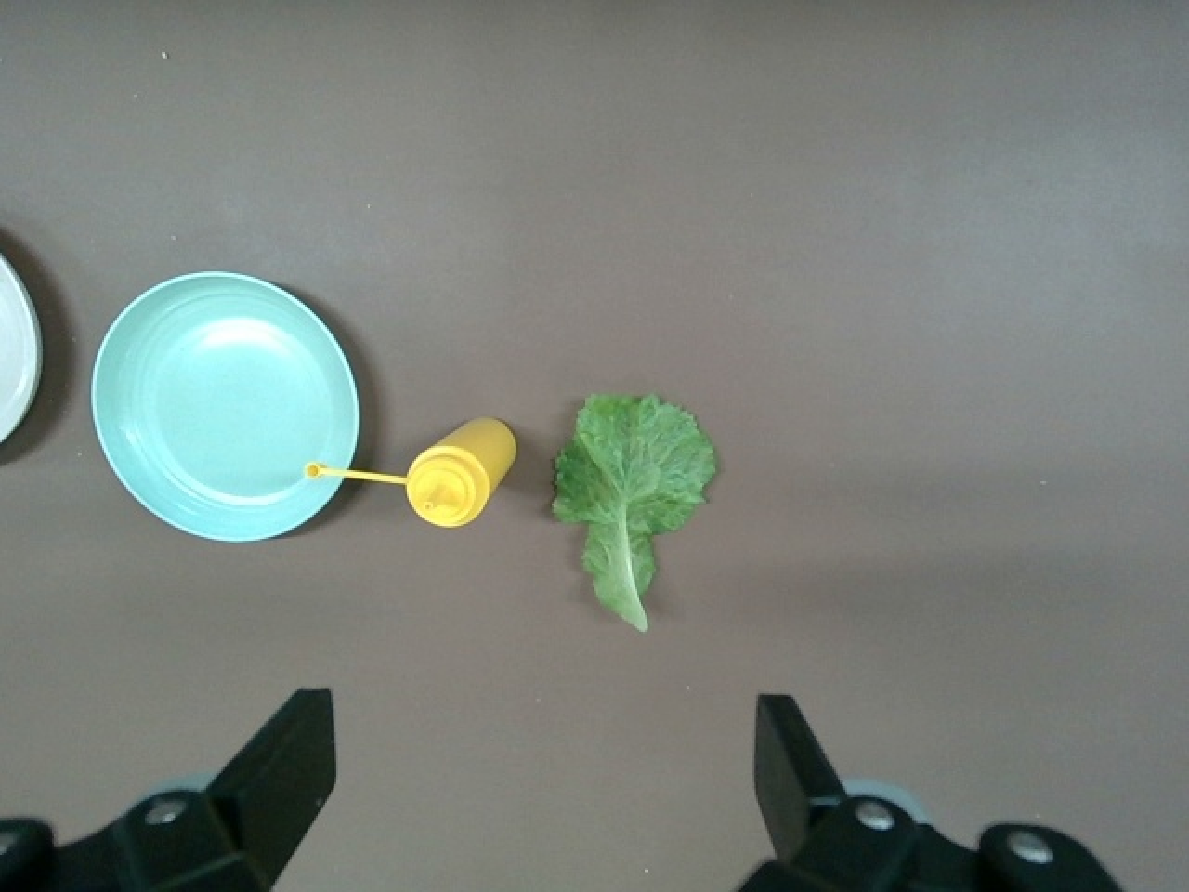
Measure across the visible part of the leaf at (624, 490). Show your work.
Actual size ≈ 14.1 cm
Opposite edges: (588, 572), (664, 402)
Size in pixels = sqrt((664 - 588)^2 + (572 - 402)^2) = 186 px
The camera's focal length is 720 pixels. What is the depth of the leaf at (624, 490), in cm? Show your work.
Depth = focal length * actual size / size in pixels = 720 * 14.1 / 186 = 54.6 cm
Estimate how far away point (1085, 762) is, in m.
0.58
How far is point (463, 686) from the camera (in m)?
0.58
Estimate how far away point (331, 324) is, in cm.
53.6
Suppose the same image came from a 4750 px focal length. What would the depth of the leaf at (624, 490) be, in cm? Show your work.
Depth = focal length * actual size / size in pixels = 4750 * 14.1 / 186 = 360.1 cm
